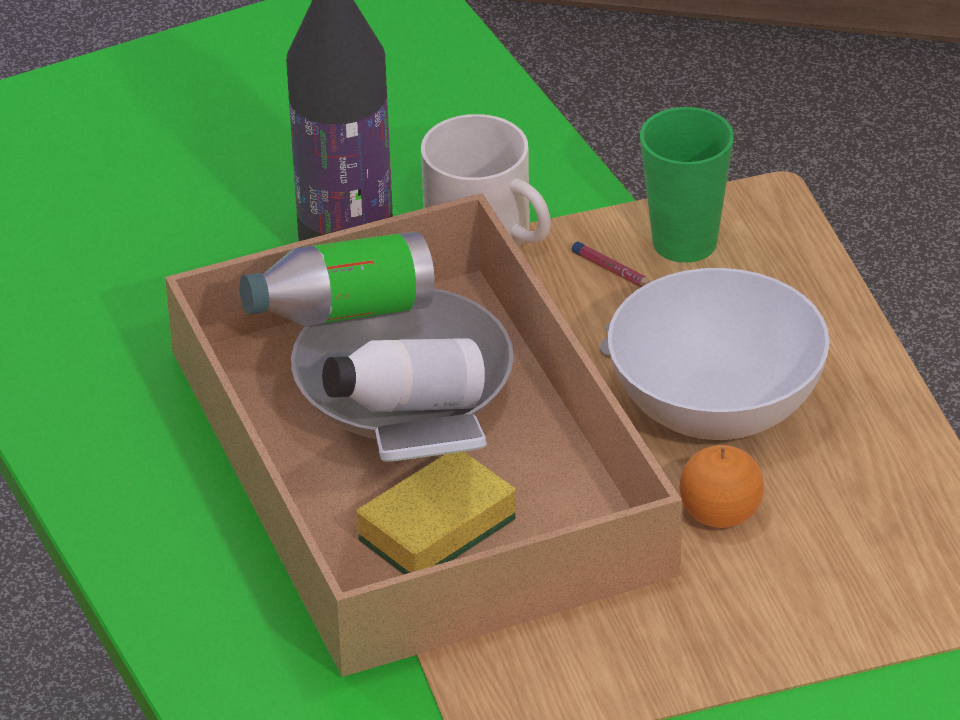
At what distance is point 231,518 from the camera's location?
278.3cm

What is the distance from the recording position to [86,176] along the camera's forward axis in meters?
3.095

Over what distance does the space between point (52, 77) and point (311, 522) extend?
607 mm

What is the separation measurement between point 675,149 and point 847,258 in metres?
0.161

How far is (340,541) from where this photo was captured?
9.037 feet

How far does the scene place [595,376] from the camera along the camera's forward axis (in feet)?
9.111

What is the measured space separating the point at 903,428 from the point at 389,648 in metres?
0.450

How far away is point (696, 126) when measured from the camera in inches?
117.05

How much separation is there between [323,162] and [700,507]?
0.424 meters

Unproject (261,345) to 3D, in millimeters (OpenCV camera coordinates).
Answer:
(-169, -11, 2922)

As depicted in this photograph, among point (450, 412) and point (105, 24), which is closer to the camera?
point (450, 412)

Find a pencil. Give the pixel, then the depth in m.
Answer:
[609,264], 2.979 m

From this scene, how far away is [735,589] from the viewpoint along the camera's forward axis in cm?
271.2

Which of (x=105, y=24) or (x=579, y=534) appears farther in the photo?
(x=105, y=24)

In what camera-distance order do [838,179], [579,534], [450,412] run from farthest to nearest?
[838,179], [450,412], [579,534]

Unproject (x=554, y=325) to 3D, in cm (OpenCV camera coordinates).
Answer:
(5.6, -2.6, 283.4)

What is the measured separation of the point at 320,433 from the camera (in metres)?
2.844

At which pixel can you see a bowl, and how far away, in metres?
(718,351), 2.895 metres

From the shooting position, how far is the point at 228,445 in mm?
2815
